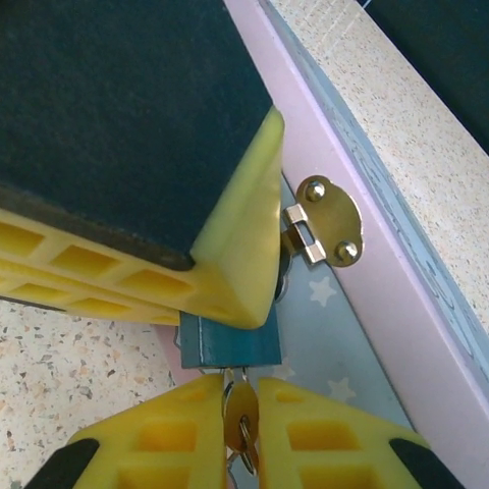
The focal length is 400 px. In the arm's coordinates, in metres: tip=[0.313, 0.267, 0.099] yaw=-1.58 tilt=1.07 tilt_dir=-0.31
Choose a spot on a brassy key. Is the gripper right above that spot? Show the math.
Brassy key: pixel (239, 413)
Going straight down, the gripper lands at: (241, 396)
Offset right in the picture: about -0.005 m
Offset up in the picture: about -0.005 m
Picture right, in the arm's axes = (cos(yaw), sin(yaw)) = (cos(-1.58), sin(-1.58)) = (-0.009, -1.000)
Picture up, in the arm's axes = (-sin(yaw), cos(yaw)) = (1.000, -0.009)
Move = offset right * picture right + offset up * picture up = -0.005 * (-0.009, -1.000) + (-0.005) * (1.000, -0.009) = (-0.005, 0.005) m
Target = tip + move = (0.313, 0.267) + (-0.005, 0.005) = (0.308, 0.272) m
Length of the move = sqrt((-0.005)^2 + 0.005^2) = 0.007 m
Lined up (within 0.02 m)? 0.007 < 0.02, so yes
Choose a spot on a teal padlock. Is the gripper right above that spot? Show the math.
Teal padlock: pixel (229, 343)
Going straight down, the gripper lands at: (241, 396)
Offset right in the picture: about -0.012 m
Offset up in the picture: about 0.007 m
Picture right, in the arm's axes = (cos(yaw), sin(yaw)) = (cos(-1.58), sin(-1.58)) = (-0.009, -1.000)
Picture up, in the arm's axes = (-sin(yaw), cos(yaw)) = (1.000, -0.009)
Move = offset right * picture right + offset up * picture up = -0.012 * (-0.009, -1.000) + 0.007 * (1.000, -0.009) = (0.007, 0.012) m
Target = tip + move = (0.313, 0.267) + (0.007, 0.012) = (0.320, 0.279) m
Length of the move = sqrt(0.007^2 + 0.012^2) = 0.014 m
Lined up (within 0.02 m)? 0.014 < 0.02, so yes
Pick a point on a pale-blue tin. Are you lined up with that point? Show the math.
Pale-blue tin: pixel (387, 336)
Going straight down, the gripper lands at: (241, 396)
Offset right in the picture: about 0.027 m
Offset up in the picture: about 0.012 m
Picture right, in the arm's axes = (cos(yaw), sin(yaw)) = (cos(-1.58), sin(-1.58)) = (-0.009, -1.000)
Picture up, in the arm's axes = (-sin(yaw), cos(yaw)) = (1.000, -0.009)
Move = offset right * picture right + offset up * picture up = 0.027 * (-0.009, -1.000) + 0.012 * (1.000, -0.009) = (0.012, -0.027) m
Target = tip + move = (0.313, 0.267) + (0.012, -0.027) = (0.325, 0.240) m
Length of the move = sqrt(0.012^2 + (-0.027)^2) = 0.030 m
Lined up (within 0.02 m)? 0.030 >= 0.02, so no
